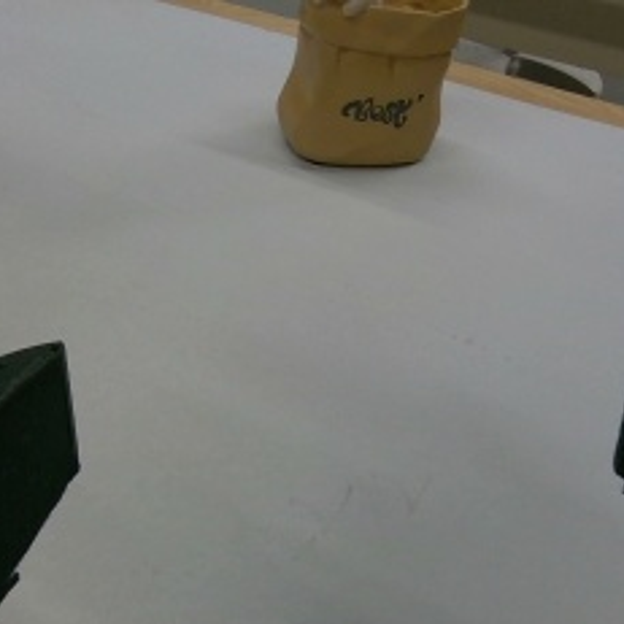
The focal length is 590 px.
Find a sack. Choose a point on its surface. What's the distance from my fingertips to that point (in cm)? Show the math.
Where the fingertips would meet: at (339, 357), depth ≈ 11.2 cm
Sack: at (360, 101), depth ≈ 27.2 cm
Ahead = object depth - fingertip depth = 27.2 - 11.2 = 16.0 cm
Right of the fingertips ≈ 2.2 cm
Down from the fingertips ≈ -11.0 cm
Distance = √(ahead² + right² + down²) = √(16.0² + 2.2² + (-11.0)²) = 19.5 cm
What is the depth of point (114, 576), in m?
0.15
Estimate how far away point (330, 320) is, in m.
0.22
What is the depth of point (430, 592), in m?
0.15
